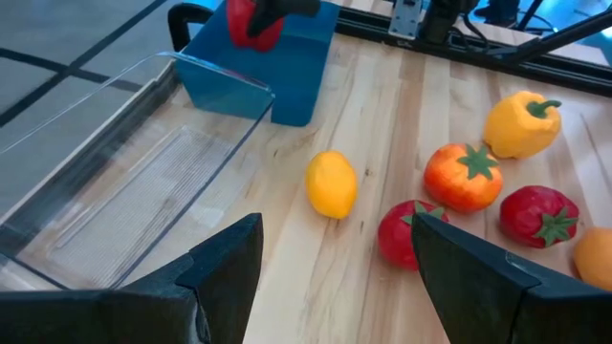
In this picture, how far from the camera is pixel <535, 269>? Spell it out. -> Seven centimetres
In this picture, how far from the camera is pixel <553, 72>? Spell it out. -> Fifty-five centimetres
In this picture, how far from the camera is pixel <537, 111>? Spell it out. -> Thirty-eight centimetres
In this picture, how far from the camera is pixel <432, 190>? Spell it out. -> Thirty-five centimetres
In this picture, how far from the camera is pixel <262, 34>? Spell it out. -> Forty-one centimetres
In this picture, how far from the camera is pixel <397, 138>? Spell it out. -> Forty-three centimetres
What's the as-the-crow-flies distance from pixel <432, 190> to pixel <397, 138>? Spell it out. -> Eleven centimetres
